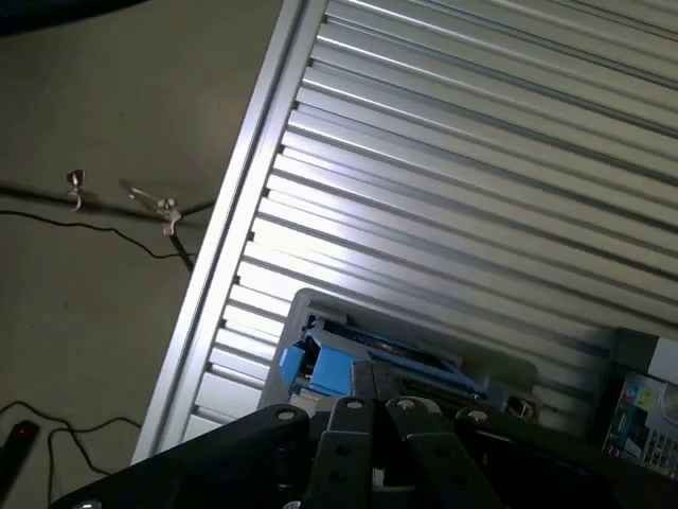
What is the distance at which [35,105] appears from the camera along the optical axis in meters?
1.310

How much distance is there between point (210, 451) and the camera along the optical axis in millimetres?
87

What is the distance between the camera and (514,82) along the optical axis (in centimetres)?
36.0

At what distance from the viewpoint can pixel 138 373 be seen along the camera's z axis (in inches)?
49.38

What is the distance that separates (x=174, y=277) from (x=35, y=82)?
2.545 feet

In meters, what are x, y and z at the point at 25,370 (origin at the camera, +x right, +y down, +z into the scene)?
(-0.979, 0.349, 1.290)

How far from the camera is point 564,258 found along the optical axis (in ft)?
1.174

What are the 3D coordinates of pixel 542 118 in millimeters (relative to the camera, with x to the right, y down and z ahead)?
(177, -122, 359)

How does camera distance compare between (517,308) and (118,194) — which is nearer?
(517,308)

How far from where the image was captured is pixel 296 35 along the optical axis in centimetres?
36.7

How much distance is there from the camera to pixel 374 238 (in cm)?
36.1

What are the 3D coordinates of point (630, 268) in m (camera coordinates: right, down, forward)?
(0.252, 0.008, 0.356)

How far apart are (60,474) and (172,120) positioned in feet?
3.743

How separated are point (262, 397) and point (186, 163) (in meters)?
1.080

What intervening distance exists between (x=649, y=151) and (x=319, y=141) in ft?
0.939

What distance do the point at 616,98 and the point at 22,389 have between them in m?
1.635

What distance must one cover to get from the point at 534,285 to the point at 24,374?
4.984 ft

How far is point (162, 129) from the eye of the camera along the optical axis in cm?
128.2

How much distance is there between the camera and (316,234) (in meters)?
0.364

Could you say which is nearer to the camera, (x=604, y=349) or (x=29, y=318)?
(x=604, y=349)
